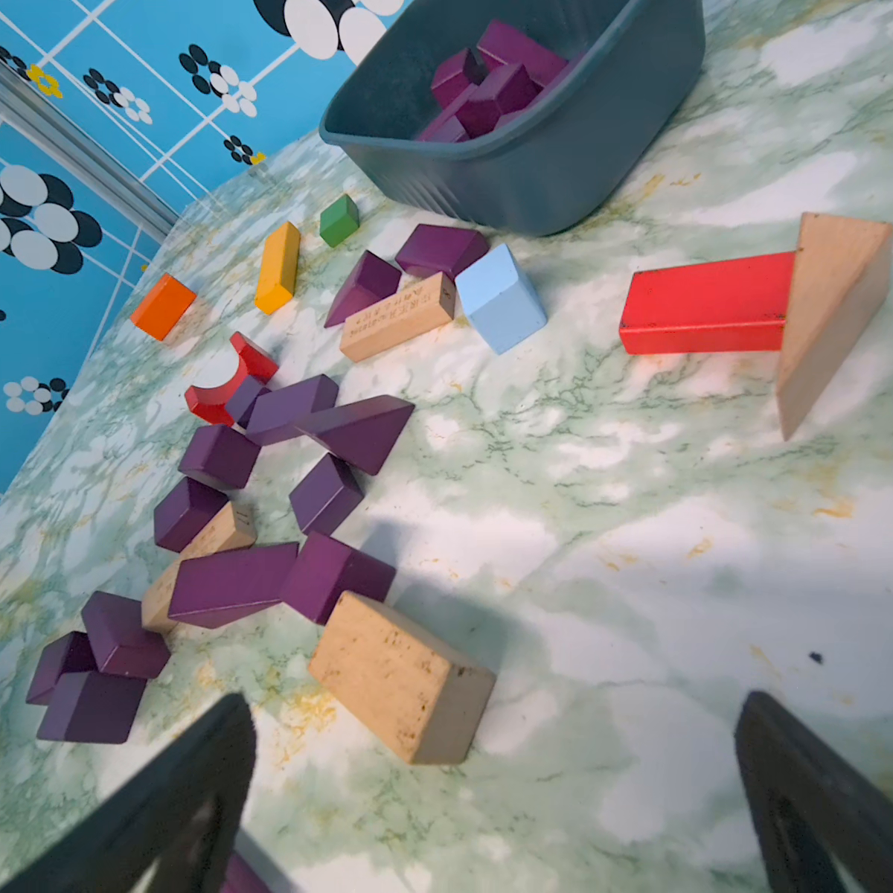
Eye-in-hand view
### If the small purple brick at x=93, y=705 and the purple cube at x=331, y=571 were packed into a tray keeping their left-to-right order from the photo, which end would the purple cube at x=331, y=571 go in, right or left?
right

### Pushing the purple cube at x=331, y=571 away from the small purple brick at x=93, y=705: right or left, camera view?
right

### Suppose scene points in front of the lens get negative z values. Which object's z is the maximum of the two, the plain tan wooden block at x=416, y=690 or the small purple brick at x=93, y=705?
the plain tan wooden block

### After rotating the image 180 degrees, would the small purple brick at x=93, y=705 be shown higher than the purple cube at x=331, y=571?
yes

### Suppose one were moved onto the camera's line of sight to the other, both keeping their distances. Which of the plain tan wooden block at x=416, y=690 or the small purple brick at x=93, y=705 would be blocked?
the small purple brick

### If this photo were rotated 180 degrees, which would then sit nearer the bottom edge, the small purple brick at x=93, y=705 or the purple cube at x=331, y=571?
the purple cube

